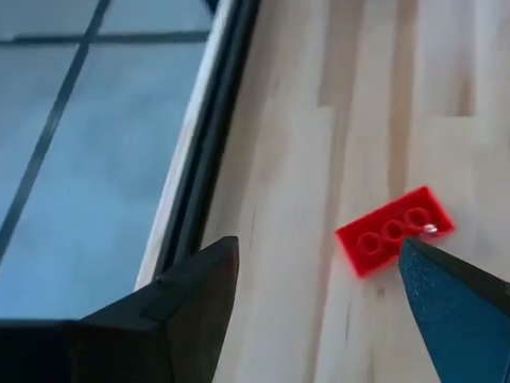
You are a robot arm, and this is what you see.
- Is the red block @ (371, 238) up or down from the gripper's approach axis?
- Down.
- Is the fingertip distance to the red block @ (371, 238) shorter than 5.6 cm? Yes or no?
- No.
